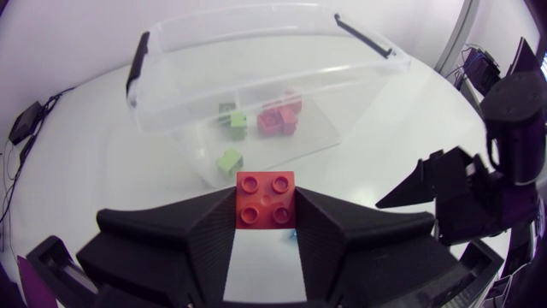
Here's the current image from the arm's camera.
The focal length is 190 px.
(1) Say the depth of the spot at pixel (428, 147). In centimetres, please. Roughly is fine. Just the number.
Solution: 31
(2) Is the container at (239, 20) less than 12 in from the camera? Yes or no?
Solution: Yes.
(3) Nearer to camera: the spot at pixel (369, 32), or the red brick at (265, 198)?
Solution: red brick at (265, 198)
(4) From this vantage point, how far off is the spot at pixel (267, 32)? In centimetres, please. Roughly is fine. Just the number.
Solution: 26
